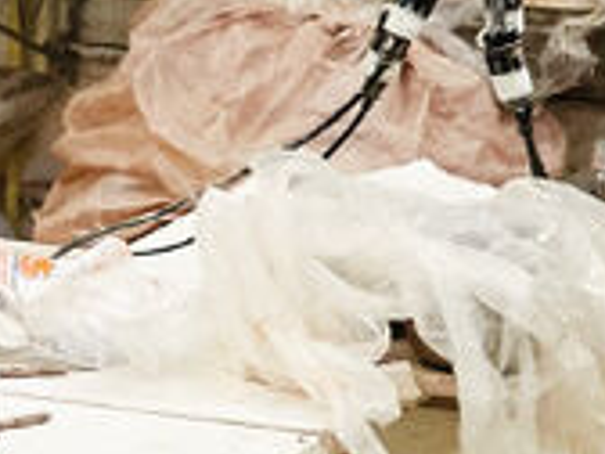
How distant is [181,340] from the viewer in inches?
165

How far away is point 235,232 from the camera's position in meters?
4.24

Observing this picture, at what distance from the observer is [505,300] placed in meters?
4.11

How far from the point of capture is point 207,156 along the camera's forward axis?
559 centimetres

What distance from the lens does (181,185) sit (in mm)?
5621

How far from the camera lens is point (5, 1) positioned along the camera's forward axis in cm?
628

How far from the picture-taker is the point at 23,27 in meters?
6.29
